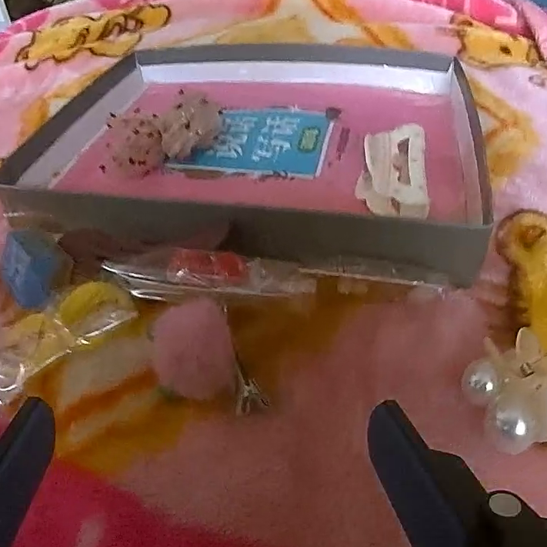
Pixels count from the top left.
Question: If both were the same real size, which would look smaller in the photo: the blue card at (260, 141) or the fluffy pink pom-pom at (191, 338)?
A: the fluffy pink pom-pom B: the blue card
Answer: B: the blue card

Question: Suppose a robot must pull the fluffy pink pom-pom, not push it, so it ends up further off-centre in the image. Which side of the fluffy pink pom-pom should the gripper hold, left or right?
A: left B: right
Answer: A: left

